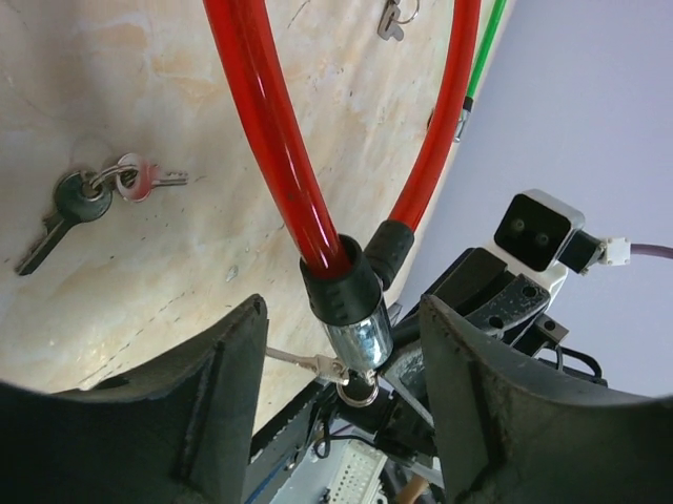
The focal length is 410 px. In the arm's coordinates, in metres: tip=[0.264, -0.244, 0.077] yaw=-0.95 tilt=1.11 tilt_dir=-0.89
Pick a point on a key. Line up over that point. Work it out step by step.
Key: pixel (143, 175)
Going straight down, the gripper lands at: (202, 247)
Error right in the picture ≈ -0.014 m
Error up in the picture ≈ 0.048 m
Picture right, in the arm's axes = (cos(yaw), sin(yaw)) = (cos(-0.95), sin(-0.95)) = (0.582, -0.813)
Picture up, in the arm's axes = (-sin(yaw), cos(yaw)) = (0.813, 0.582)
Move = error right · picture right + error up · picture up = -0.014 · (0.582, -0.813) + 0.048 · (0.813, 0.582) = (0.031, 0.039) m
Goal = tip + move = (0.264, -0.244) + (0.031, 0.039) = (0.295, -0.205) m
Length of the move = √(0.031² + 0.039²) = 0.050 m
Lined up to begin with (within 0.02 m)? 0.050 ≥ 0.02, so no
